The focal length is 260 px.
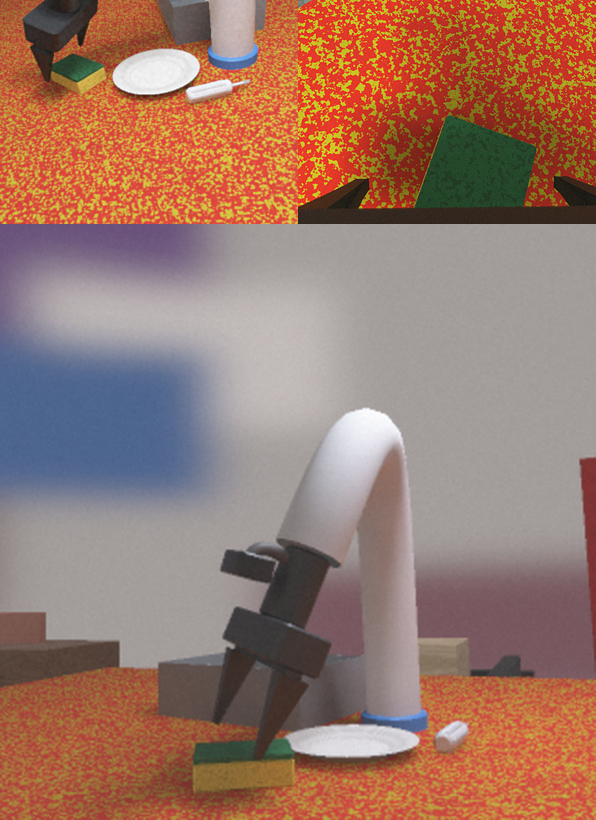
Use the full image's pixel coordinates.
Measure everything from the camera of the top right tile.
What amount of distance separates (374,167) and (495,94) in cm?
11.0

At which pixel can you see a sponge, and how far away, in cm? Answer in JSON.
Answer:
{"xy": [476, 168], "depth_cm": 16.7}

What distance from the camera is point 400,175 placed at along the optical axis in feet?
0.626

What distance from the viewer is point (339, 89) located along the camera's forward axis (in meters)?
0.203

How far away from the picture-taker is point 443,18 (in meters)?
0.231

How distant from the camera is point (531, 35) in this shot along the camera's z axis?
237mm

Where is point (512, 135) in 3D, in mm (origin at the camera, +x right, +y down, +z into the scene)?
(52, 18, 209)

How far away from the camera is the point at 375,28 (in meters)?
0.221

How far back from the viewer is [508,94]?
21.9 cm

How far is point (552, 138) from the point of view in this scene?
213mm

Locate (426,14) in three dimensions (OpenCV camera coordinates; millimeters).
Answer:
(-18, -85, 231)

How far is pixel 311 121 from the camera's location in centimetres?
19.4

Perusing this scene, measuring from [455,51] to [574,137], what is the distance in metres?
0.120
